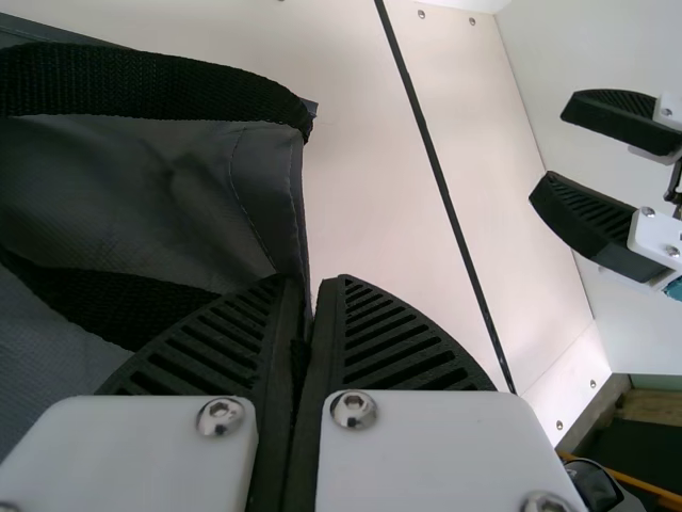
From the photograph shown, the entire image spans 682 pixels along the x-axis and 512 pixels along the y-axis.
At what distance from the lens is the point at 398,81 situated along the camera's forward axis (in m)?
0.565

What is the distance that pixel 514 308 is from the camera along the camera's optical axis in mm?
626

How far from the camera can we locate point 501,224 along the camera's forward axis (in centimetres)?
64.7

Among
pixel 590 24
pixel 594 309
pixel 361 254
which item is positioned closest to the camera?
pixel 361 254

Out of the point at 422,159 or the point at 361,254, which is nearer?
the point at 361,254

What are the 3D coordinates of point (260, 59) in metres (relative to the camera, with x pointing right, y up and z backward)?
(-0.086, 0.203, -0.442)

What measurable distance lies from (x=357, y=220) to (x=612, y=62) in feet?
1.707

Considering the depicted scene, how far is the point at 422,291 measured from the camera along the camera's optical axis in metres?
0.518

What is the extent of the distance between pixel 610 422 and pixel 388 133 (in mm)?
2252

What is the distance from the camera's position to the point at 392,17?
0.585 metres

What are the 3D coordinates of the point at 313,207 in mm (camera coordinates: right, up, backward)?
(-29, 45, -447)

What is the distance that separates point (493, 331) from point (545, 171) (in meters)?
0.351

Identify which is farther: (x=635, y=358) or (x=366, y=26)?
(x=635, y=358)

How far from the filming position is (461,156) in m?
0.619

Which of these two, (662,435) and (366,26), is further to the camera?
(662,435)

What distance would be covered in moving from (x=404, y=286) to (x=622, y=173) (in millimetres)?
464

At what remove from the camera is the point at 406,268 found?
510mm

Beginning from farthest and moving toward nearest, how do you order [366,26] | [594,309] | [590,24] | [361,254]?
[594,309] → [590,24] → [366,26] → [361,254]

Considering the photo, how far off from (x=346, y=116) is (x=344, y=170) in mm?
70

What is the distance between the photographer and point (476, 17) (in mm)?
721

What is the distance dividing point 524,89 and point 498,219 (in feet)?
0.949

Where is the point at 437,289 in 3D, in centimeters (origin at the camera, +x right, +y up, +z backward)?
(12.4, -5.1, -53.4)

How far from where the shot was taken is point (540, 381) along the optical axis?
2.079ft
